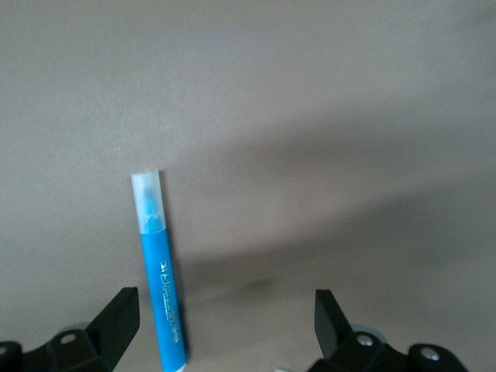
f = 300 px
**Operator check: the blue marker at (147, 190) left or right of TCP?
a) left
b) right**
a)

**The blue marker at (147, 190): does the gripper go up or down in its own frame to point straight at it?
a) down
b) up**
b)

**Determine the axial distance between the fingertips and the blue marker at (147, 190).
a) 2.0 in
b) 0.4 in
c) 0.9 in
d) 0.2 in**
c)

